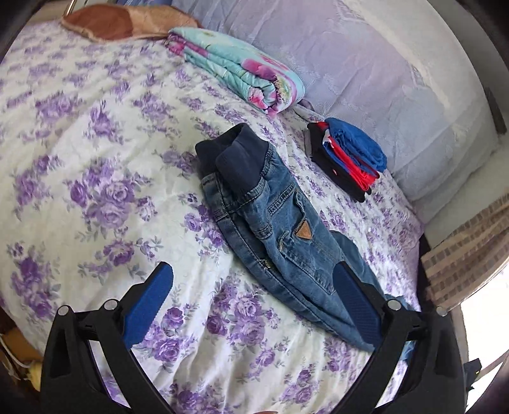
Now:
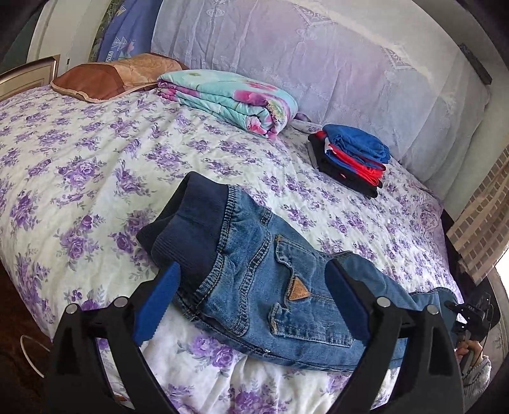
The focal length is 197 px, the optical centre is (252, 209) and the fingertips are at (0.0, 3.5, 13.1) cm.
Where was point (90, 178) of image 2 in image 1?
[64, 115]
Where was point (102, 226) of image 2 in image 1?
[59, 170]
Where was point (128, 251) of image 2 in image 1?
[80, 204]
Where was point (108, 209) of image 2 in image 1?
[70, 151]
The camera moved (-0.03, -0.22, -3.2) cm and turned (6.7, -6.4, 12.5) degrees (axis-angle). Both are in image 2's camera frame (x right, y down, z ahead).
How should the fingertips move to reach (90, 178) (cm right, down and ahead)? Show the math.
Match in image 1: (64, 115)
Lens distortion: too large to triangulate
Estimated depth ≈ 17.9 cm
Right of the camera ≈ -20.1 cm
Down from the camera ≈ -3.9 cm
From the fingertips = (right, down, depth) − fingertips = (-20.1, -3.9, 17.9) − (0.0, 3.5, 13.1) = (-20.1, -7.4, 4.8) cm
Between the fingers? no
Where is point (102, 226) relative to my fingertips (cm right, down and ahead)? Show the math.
Match in image 1: (59, 170)
Lens distortion: too large to triangulate
Estimated depth ≈ 14.1 cm
Right of the camera ≈ -13.8 cm
Down from the camera ≈ 1.5 cm
From the fingertips = (right, down, depth) − fingertips = (-13.8, 1.5, 14.1) − (0.0, 3.5, 13.1) = (-13.8, -2.0, 1.0) cm
Between the fingers? no
